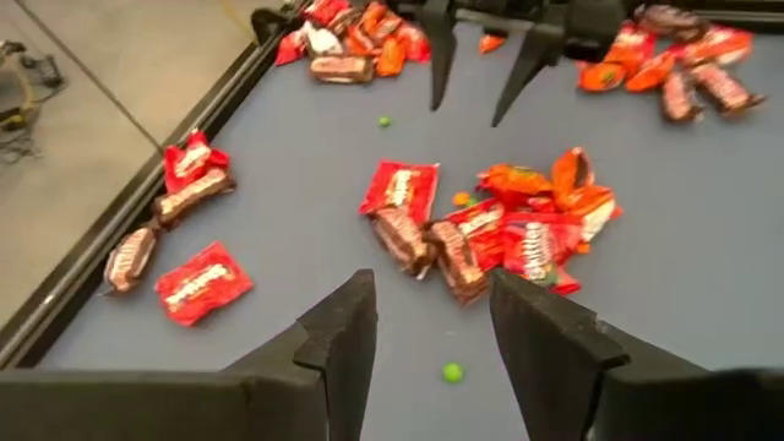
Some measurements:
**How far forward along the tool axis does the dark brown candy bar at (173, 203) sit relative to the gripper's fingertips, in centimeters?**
That'd be 32.6 centimeters.

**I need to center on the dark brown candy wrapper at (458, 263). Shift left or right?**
right

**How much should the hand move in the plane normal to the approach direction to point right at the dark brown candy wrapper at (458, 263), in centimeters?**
Move the gripper 4.6 centimeters to the right and 10.0 centimeters down.

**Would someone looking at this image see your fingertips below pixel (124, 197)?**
Yes.

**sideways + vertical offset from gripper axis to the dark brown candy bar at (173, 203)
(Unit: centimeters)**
To center the dark brown candy bar at (173, 203) on the tool axis, the gripper moves 26.0 centimeters to the left and 7.4 centimeters down.

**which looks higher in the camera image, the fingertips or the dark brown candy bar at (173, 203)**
In the camera image, the dark brown candy bar at (173, 203) appears higher than the fingertips.

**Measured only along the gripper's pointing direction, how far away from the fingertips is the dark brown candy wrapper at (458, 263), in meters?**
Looks like 0.226 meters.

